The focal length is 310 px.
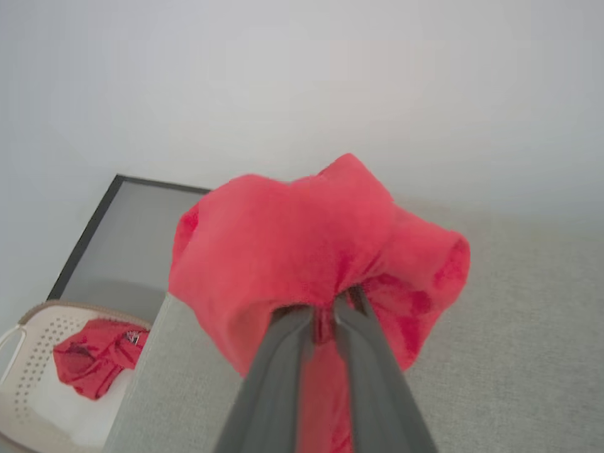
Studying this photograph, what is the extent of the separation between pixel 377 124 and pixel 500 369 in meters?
0.319

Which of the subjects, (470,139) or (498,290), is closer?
(498,290)

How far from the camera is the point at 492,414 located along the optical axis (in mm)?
240

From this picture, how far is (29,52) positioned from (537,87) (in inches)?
27.56

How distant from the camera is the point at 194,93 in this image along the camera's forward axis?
472mm

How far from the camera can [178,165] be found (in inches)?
27.05

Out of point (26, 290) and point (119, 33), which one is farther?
point (26, 290)

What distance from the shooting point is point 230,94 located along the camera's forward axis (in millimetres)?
453

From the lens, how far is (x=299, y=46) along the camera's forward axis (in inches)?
13.74

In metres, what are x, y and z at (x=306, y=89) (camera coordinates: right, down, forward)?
(0.005, -0.180, 0.401)

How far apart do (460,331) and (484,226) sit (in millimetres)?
121

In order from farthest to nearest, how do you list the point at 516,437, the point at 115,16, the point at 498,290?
the point at 115,16 → the point at 498,290 → the point at 516,437

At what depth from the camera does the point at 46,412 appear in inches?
22.11

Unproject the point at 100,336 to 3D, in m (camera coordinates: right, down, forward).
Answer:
(-0.356, 0.195, 0.571)

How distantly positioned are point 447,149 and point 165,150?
0.536 m

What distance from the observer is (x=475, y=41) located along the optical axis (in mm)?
282

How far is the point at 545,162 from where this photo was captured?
0.393m
